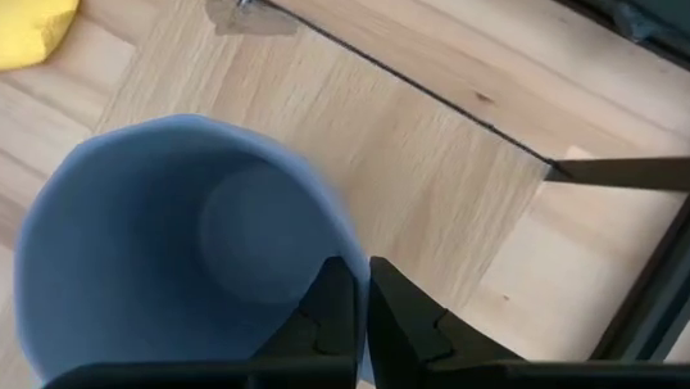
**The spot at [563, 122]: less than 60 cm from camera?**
yep

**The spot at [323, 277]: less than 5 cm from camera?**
nope

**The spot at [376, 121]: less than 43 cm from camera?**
yep

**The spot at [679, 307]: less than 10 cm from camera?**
nope

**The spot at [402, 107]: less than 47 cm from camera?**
yep

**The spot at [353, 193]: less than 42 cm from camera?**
yep

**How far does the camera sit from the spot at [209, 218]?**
around 16.3 cm

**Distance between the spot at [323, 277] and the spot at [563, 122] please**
around 21.0 cm

